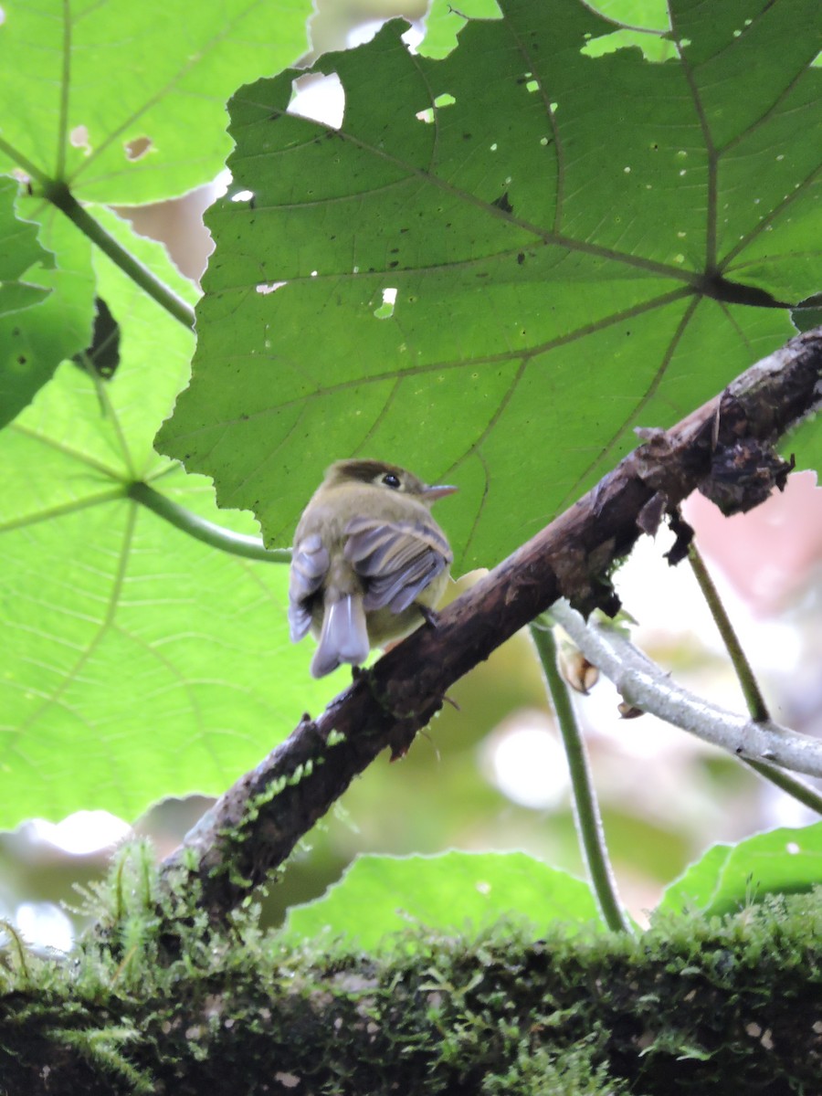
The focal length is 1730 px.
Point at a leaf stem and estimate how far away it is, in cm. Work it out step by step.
Location: (581, 783)
Edges: (539, 620), (616, 932)
Apparent span = sqrt((616 - 539)^2 + (932 - 620)^2) = 321 px
True span ≈ 13.8 cm
Depth = focal length * true span / apparent span = 1730 * 13.8 / 321 = 74.4 cm
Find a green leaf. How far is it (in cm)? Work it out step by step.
Location: (442, 898)
Edges: (289, 913), (586, 887)
Apparent span = sqrt((586 - 289)^2 + (913 - 887)^2) = 298 px
True span ≈ 14.0 cm
Depth = focal length * true span / apparent span = 1730 * 14.0 / 298 = 81.3 cm
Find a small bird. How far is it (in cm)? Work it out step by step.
Location: (365, 561)
Edges: (323, 675), (395, 465)
Apparent span = sqrt((395 - 323)^2 + (675 - 465)^2) = 222 px
True span ≈ 10.1 cm
Depth = focal length * true span / apparent span = 1730 * 10.1 / 222 = 78.7 cm
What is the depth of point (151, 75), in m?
0.834
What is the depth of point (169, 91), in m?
0.841
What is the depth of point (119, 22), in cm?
81.6
